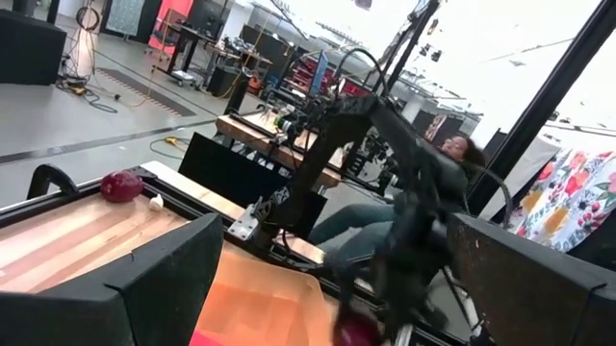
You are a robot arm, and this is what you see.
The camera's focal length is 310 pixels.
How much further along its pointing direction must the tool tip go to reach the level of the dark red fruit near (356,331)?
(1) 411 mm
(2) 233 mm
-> 2
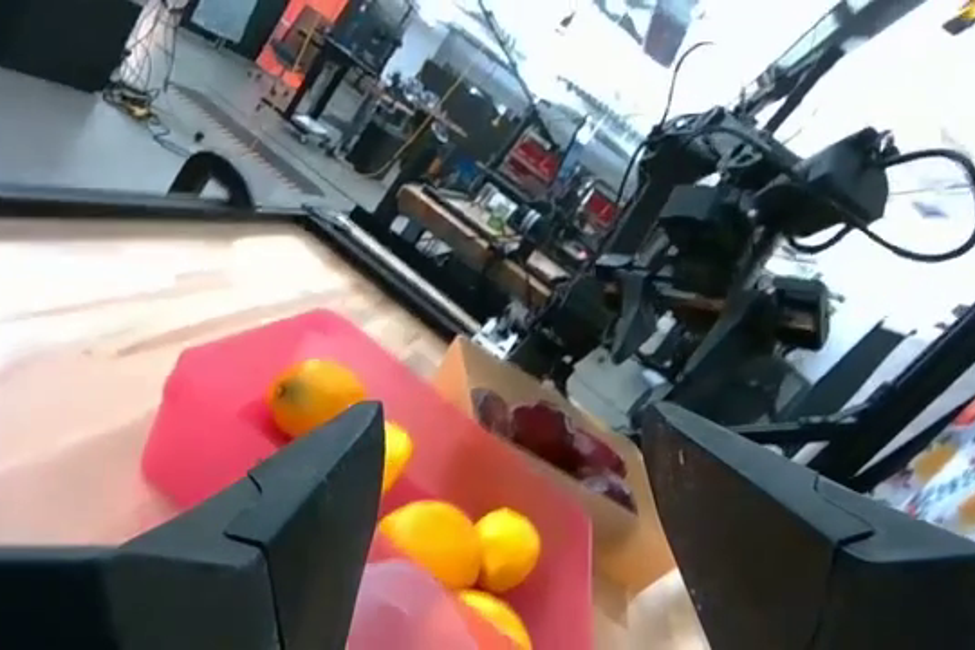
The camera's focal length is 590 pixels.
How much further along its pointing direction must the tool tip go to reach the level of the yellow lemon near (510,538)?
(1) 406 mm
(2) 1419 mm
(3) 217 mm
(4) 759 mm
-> 3
